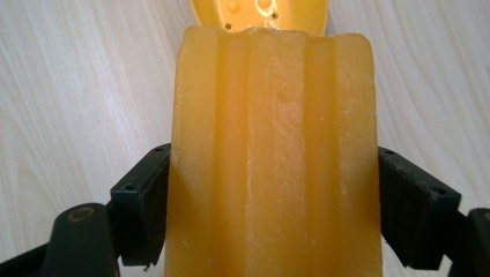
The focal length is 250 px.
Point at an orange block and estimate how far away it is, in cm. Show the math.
Location: (275, 161)
Edges: (172, 151), (377, 151)
Size in pixels = 377 - 172 = 205 px
True size ≈ 6.2 cm
Distance = focal length · true size / size in pixels = 250 · 6.2 / 205 = 7.6 cm
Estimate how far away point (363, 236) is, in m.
0.07
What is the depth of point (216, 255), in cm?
7.3
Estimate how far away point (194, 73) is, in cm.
7.7
